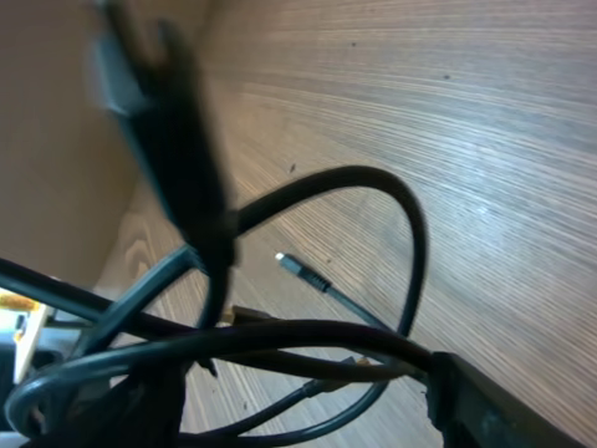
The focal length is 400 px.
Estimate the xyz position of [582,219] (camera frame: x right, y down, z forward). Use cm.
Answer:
(14.3, -0.2, 19.6)

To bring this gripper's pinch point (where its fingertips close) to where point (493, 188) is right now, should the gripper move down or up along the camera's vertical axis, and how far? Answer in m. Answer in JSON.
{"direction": "up", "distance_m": 0.056}

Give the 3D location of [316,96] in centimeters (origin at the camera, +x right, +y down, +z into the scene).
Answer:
(1.9, -13.0, 41.0)

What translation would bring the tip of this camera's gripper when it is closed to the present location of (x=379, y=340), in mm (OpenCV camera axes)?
(17, -6, 3)

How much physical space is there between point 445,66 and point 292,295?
0.728 ft

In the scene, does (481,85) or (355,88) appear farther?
(355,88)

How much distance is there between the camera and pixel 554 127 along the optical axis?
0.218 m

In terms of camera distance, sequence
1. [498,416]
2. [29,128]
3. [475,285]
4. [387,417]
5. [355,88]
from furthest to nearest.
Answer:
[29,128], [355,88], [387,417], [475,285], [498,416]

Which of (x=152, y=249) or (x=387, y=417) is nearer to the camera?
(x=387, y=417)

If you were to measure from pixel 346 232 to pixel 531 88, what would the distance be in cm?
16.2

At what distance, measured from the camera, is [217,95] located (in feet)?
2.046

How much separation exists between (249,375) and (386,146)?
24.3cm

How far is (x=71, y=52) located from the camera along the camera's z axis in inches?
27.83

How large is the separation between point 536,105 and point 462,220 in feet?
0.260

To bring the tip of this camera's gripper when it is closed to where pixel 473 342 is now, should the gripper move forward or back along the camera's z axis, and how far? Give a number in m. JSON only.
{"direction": "forward", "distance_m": 0.129}

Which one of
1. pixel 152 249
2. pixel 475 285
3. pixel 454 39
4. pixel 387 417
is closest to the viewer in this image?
pixel 475 285

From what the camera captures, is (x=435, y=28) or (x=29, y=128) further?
(x=29, y=128)

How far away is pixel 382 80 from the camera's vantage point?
1.111 feet

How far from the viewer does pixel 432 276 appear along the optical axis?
0.255 meters

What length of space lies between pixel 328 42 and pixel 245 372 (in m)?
0.341

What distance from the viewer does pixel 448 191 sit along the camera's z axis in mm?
262

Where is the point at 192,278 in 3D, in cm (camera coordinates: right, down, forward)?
(-13.7, 7.0, 52.9)

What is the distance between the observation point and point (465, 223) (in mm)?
247

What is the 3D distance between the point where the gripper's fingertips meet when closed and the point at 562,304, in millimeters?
162

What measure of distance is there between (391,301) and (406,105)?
0.151 m

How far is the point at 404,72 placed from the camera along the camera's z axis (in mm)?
321

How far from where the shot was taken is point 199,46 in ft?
2.496
